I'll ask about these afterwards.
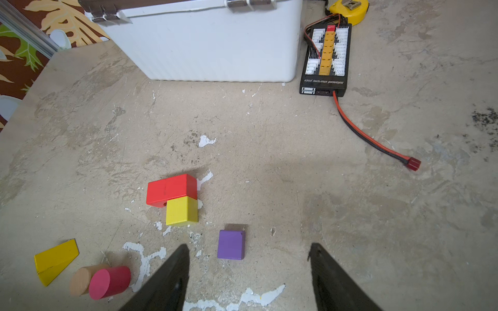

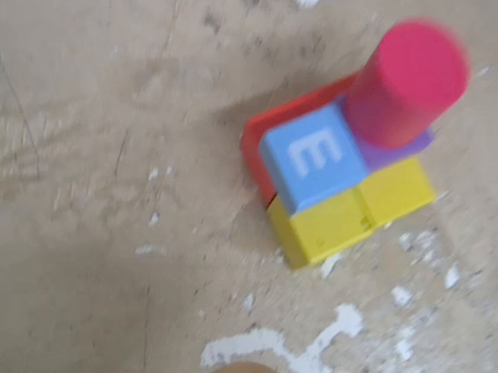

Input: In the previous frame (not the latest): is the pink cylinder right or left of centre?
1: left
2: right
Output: 1
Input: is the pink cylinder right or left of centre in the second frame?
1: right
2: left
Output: 1
